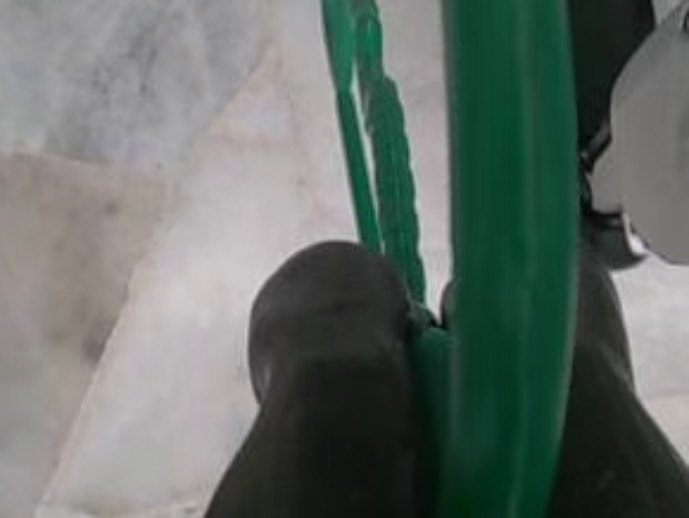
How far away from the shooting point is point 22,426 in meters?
0.734

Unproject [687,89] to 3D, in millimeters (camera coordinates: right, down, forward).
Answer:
(100, -50, 280)

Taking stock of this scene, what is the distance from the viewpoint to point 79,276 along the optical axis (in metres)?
0.690

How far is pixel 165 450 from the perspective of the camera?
723mm

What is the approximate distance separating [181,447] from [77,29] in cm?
31.1

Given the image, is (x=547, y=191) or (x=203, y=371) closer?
(x=547, y=191)

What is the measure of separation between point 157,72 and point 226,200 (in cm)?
9.7

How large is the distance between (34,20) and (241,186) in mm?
177

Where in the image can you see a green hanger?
[490,158]

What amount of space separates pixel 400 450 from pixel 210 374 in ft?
2.115

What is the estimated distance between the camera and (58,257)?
688 mm

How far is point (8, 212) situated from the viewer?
26.88 inches

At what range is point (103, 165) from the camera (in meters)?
0.663

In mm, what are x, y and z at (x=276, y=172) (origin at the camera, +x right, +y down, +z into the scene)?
(-46, -58, 646)

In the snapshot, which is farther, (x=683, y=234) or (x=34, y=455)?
(x=34, y=455)

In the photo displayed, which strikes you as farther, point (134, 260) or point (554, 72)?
point (134, 260)

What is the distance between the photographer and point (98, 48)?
640mm

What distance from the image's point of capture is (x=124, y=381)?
71.0 cm
